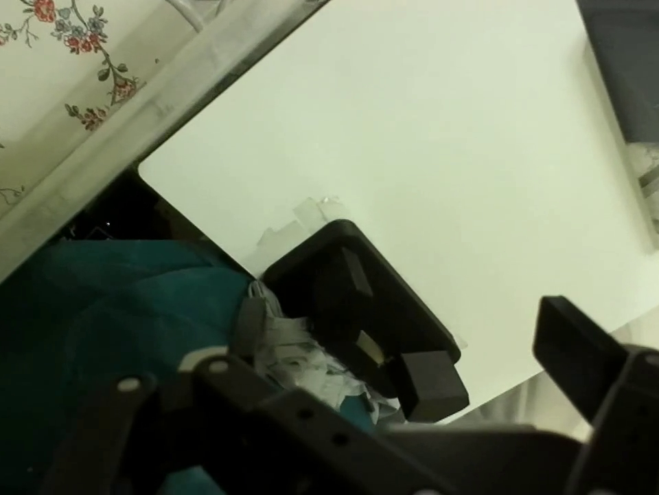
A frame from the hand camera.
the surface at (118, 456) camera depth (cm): 8.5
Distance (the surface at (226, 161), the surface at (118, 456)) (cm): 17.1
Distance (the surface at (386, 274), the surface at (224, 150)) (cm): 11.4
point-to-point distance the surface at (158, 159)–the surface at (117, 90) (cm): 14.8
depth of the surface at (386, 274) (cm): 28.6
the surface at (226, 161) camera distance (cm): 23.8
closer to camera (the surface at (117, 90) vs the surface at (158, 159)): surface at (158, 159)
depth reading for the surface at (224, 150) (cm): 23.4
